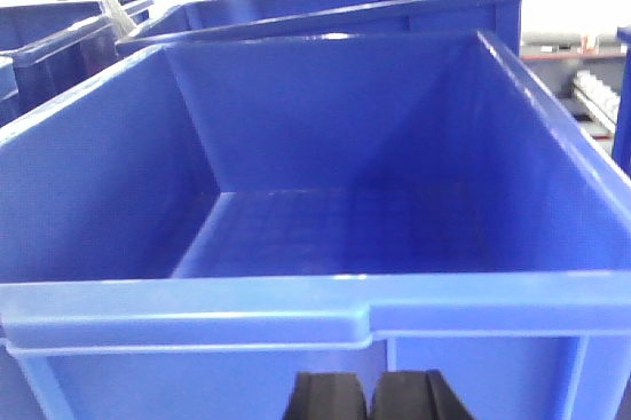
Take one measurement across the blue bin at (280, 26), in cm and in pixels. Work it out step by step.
Actual size ~ 46.7 cm
Opposite edges: (138, 28), (519, 25)
Apparent size = sqrt((519 - 138)**2 + (28 - 25)**2) = 381 px
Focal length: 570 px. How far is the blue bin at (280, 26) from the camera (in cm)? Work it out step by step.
Depth = focal length * actual size / apparent size = 570 * 46.7 / 381 = 69.9 cm
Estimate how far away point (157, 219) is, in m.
0.552
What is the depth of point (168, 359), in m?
0.213
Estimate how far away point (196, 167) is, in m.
0.650
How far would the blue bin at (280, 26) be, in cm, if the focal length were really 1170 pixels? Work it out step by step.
Depth = focal length * actual size / apparent size = 1170 * 46.7 / 381 = 143.4 cm
